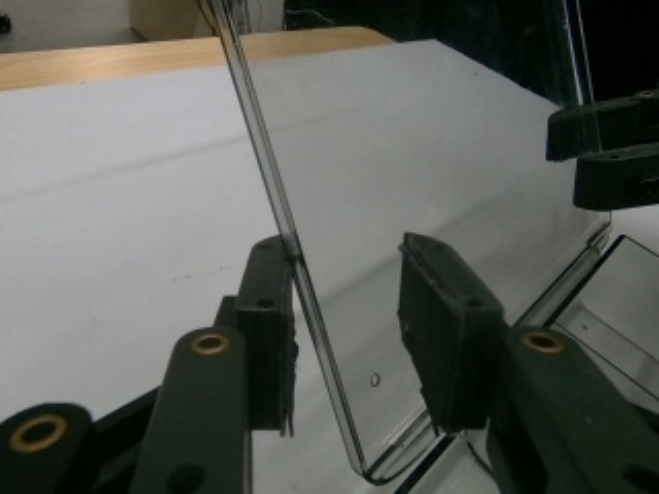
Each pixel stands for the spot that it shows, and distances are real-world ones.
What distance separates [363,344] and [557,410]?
48 millimetres

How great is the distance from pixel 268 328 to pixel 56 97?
26.1 centimetres

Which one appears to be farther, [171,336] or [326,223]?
[171,336]

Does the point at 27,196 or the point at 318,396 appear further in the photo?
the point at 27,196

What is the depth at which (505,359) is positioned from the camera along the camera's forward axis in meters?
0.071

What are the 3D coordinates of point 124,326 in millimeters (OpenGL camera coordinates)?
(-77, -30, -162)

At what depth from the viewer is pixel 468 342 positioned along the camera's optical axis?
0.244 feet

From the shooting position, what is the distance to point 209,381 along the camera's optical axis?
59 mm

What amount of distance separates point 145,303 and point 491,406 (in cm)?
13.7

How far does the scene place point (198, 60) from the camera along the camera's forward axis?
0.381 m

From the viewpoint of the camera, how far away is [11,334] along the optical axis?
0.148 metres

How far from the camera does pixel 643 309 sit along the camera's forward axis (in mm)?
218

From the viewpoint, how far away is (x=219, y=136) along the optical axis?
0.884 ft

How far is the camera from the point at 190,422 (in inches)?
2.06

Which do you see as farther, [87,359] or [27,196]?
[27,196]

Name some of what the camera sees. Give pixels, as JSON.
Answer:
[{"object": "lid", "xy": [419, 155]}]

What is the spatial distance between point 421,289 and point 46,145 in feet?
0.728

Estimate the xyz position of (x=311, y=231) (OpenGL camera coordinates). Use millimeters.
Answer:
(-4, 3, -95)
